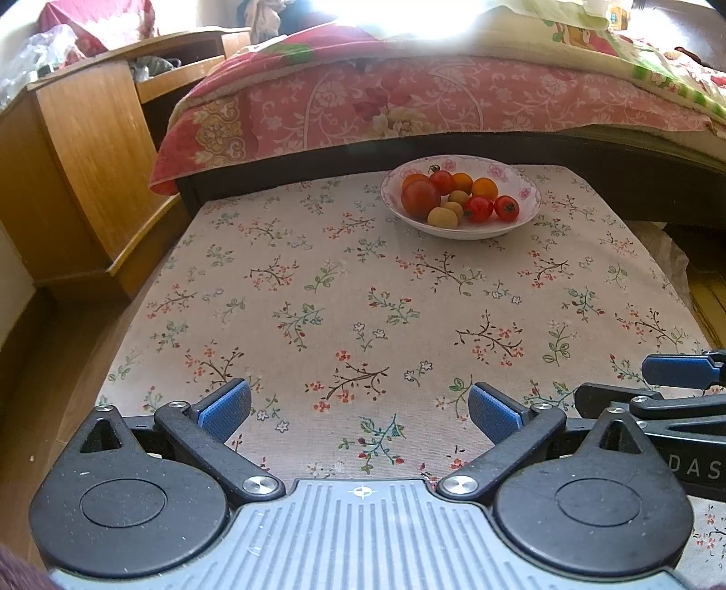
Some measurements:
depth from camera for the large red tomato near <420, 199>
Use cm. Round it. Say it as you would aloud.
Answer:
thirty-four centimetres
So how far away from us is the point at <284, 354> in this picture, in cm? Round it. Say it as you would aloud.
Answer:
twenty-seven centimetres
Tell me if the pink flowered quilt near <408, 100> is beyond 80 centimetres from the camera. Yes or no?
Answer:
no
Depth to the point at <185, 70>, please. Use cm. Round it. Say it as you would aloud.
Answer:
eighty-two centimetres
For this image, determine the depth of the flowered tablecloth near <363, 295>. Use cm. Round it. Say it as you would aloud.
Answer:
thirty centimetres
